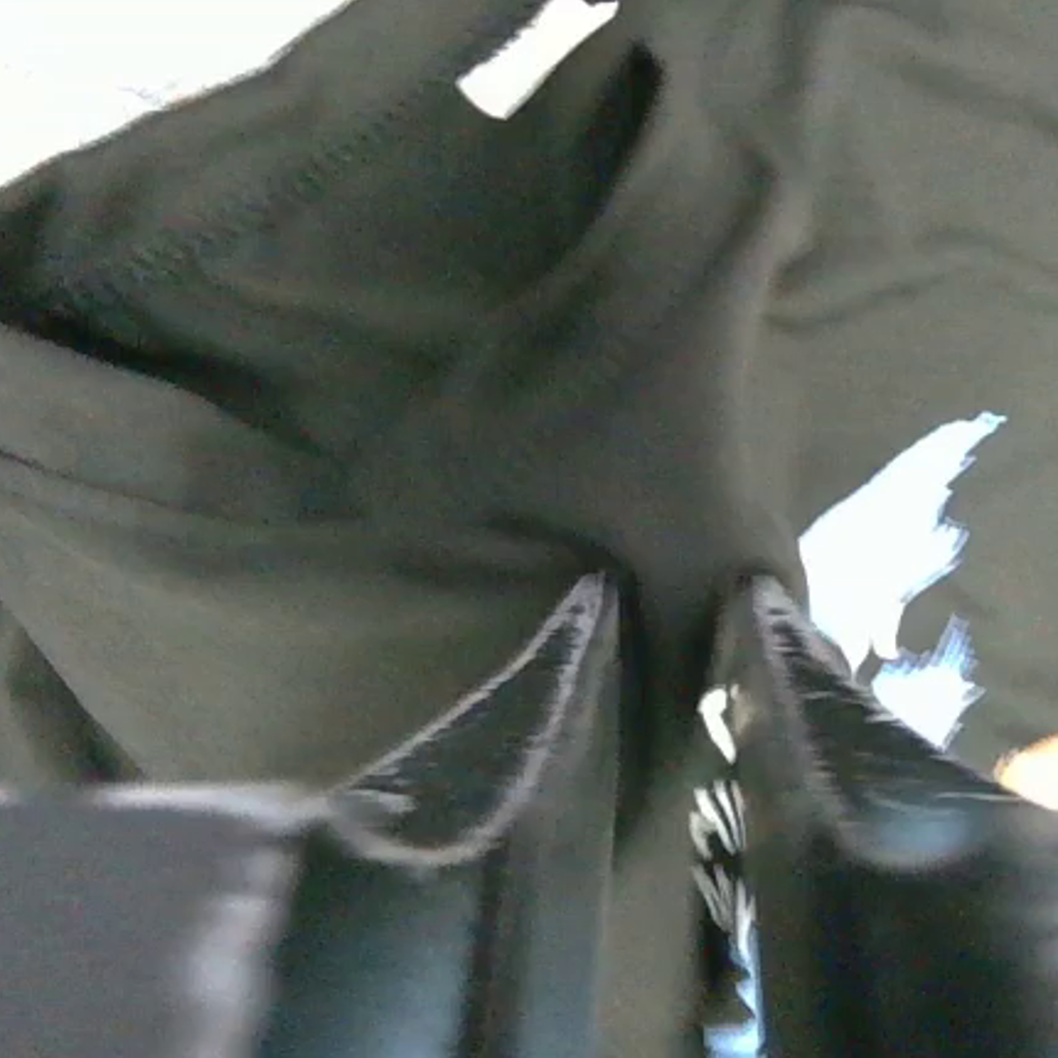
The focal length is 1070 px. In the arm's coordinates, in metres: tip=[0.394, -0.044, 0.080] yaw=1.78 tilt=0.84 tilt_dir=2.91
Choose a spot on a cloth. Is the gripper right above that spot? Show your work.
Cloth: at (670, 616)
Where the gripper would land: (600, 559)
Error right in the image ≈ 0.009 m
Error up in the image ≈ -0.009 m
Image right, in the arm's axes = (cos(yaw), sin(yaw)) = (cos(1.78), sin(1.78)) = (-0.208, 0.978)
Image up, in the arm's axes = (-sin(yaw), cos(yaw)) = (-0.978, -0.208)
Move = error right × image right + error up × image up = 0.009 × (-0.208, 0.978) + (-0.009) × (-0.978, -0.208) = (0.007, 0.011) m
Goal = tip + move = (0.394, -0.044) + (0.007, 0.011) = (0.401, -0.033) m
Length of the move = √(0.007² + 0.011²) = 0.013 m
Lined up (within 0.02 m)? 0.013 < 0.02, so yes
